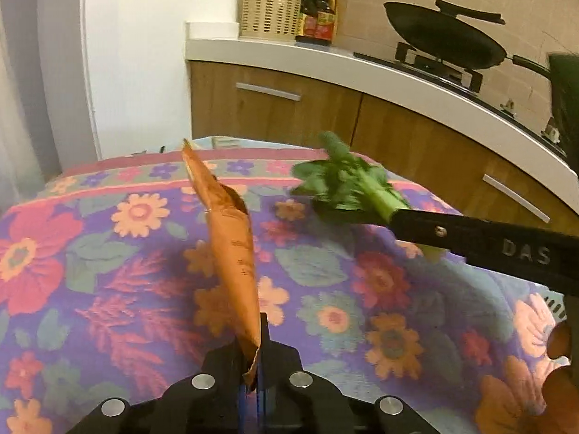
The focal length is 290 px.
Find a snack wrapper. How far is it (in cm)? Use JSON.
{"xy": [230, 236], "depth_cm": 11.6}
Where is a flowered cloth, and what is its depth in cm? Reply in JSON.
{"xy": [92, 295], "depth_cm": 16.3}
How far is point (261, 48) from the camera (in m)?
0.42
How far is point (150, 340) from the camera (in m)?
0.14
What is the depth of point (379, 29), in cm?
66.6
